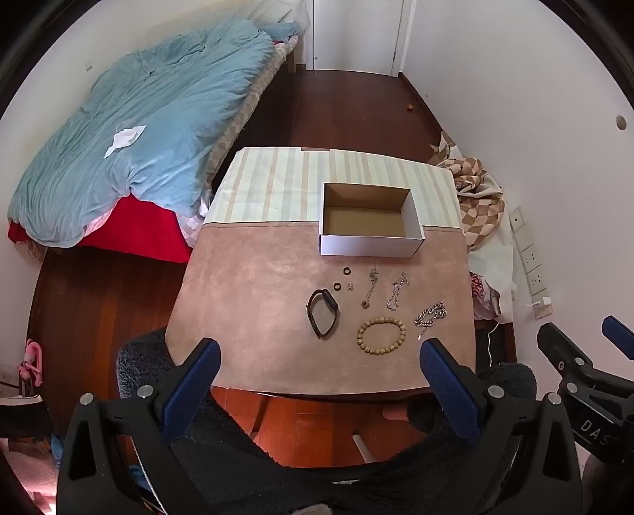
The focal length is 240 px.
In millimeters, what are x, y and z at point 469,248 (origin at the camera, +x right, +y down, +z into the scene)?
(566, -74, 786)

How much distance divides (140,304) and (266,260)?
79.2 centimetres

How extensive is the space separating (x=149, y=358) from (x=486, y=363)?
1061 mm

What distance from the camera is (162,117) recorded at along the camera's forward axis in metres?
0.430

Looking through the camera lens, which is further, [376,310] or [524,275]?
[524,275]

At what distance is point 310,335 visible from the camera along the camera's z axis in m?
0.389

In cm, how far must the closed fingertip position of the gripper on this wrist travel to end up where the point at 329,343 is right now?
26.8

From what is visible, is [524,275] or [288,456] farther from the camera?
[524,275]

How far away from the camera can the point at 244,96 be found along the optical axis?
0.681 metres

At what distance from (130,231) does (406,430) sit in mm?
1125

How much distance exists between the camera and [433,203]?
1.685ft

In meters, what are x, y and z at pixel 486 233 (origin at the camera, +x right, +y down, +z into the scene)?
(0.629, -0.131, 0.750)

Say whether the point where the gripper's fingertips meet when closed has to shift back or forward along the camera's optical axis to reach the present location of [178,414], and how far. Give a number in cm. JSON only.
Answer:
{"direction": "back", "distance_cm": 6.6}

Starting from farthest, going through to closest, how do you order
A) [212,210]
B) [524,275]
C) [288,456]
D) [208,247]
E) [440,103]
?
1. [440,103]
2. [524,275]
3. [288,456]
4. [212,210]
5. [208,247]

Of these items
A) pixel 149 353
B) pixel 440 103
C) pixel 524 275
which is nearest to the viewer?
pixel 149 353

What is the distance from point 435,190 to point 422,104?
1.553 metres

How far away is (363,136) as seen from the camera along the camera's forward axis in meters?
1.303

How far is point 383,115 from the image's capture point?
4.711 ft

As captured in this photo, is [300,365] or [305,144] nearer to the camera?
[300,365]

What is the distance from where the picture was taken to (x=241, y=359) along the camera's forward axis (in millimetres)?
367

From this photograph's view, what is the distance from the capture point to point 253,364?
36.5cm

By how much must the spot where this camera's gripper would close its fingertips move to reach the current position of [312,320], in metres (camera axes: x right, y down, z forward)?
(-0.010, 0.051, 0.264)

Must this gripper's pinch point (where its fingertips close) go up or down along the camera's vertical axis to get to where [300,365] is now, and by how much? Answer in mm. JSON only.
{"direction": "down", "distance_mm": 119}

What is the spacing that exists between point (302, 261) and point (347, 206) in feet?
0.502

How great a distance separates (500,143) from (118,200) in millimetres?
1408

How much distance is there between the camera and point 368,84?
1.689 meters

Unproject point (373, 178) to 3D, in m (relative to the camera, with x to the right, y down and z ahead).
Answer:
(0.131, -0.215, 0.539)
